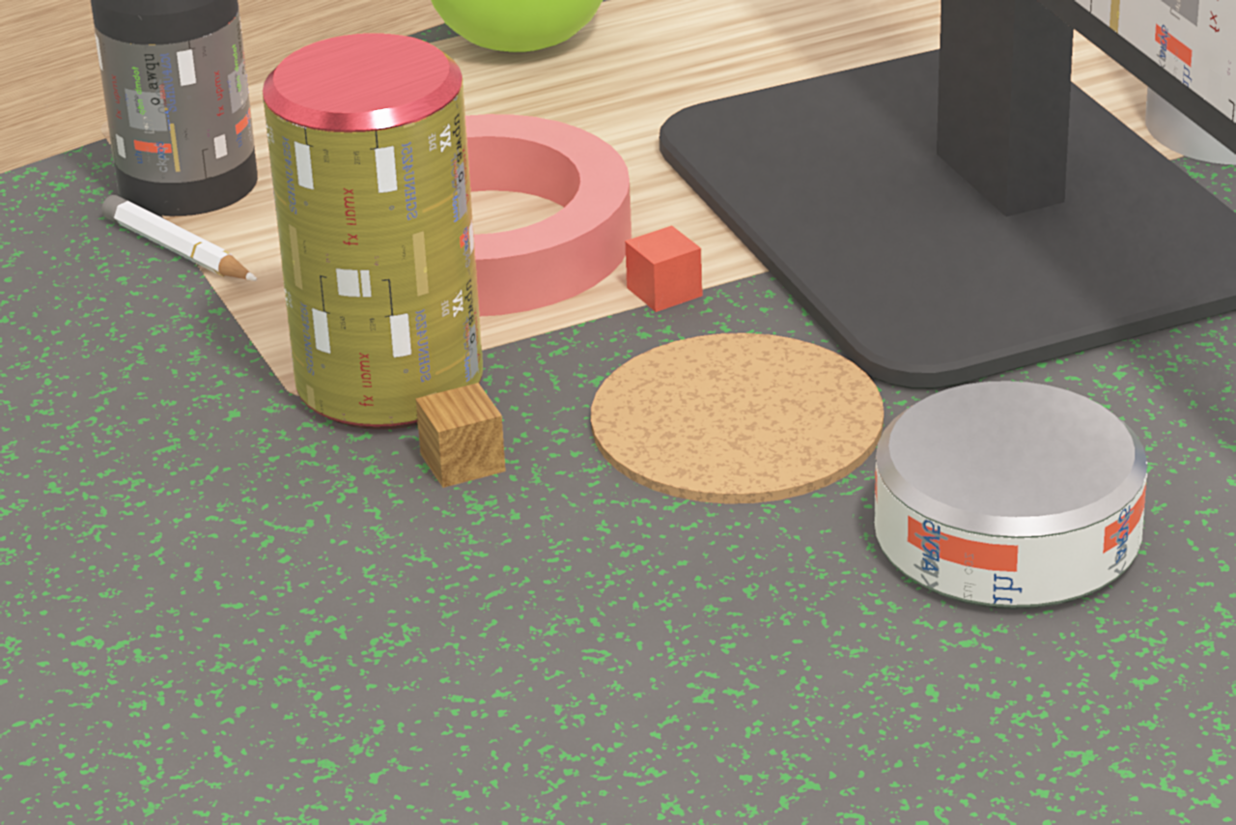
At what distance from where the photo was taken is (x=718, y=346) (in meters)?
1.052

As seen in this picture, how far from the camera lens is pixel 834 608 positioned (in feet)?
3.047

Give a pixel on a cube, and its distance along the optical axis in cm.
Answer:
(461, 435), 98.4 cm

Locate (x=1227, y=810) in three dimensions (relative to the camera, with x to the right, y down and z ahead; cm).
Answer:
(17.3, 11.3, 84.3)

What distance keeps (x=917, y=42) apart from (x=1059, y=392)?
0.329 metres

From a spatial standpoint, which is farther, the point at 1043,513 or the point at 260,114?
the point at 260,114

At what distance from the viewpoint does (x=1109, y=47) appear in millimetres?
986

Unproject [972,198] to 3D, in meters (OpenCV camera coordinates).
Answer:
(0.134, -0.081, 1.122)

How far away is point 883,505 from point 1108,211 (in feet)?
0.742

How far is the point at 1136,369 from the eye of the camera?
1.038 meters

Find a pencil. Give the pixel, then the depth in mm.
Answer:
(174,238), 1122 mm

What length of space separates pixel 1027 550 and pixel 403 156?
0.780 ft

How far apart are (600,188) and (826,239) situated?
0.283 ft

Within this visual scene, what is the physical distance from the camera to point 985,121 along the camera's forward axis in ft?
3.629

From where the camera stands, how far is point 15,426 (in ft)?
3.386

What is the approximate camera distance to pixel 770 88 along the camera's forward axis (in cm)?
120.3

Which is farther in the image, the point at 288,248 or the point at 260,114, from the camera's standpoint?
the point at 260,114

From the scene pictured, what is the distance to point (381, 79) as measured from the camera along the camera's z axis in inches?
38.34

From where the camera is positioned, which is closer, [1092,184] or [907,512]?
[907,512]
